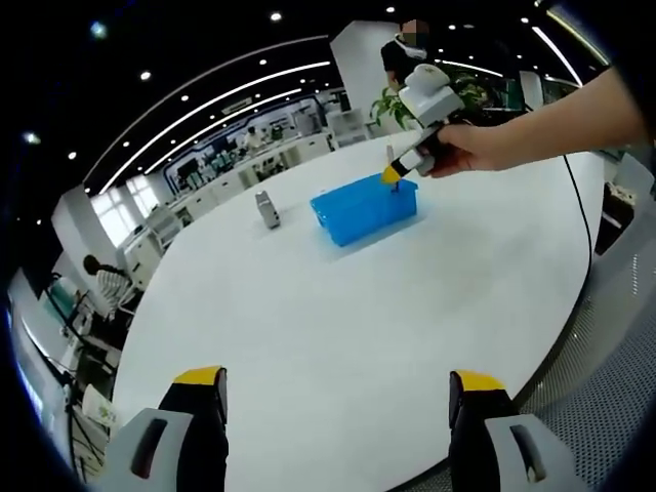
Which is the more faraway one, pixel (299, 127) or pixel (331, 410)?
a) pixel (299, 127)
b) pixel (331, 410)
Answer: a
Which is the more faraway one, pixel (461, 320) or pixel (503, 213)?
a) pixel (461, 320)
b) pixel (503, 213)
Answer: b
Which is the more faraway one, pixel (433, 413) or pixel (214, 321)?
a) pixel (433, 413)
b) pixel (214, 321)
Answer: b
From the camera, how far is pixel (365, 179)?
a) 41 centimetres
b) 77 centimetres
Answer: a
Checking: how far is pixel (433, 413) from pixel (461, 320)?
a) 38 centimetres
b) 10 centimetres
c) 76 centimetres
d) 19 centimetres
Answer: b
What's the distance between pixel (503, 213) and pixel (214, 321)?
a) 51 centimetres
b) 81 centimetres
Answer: a
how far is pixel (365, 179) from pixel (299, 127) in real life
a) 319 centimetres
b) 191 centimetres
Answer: a
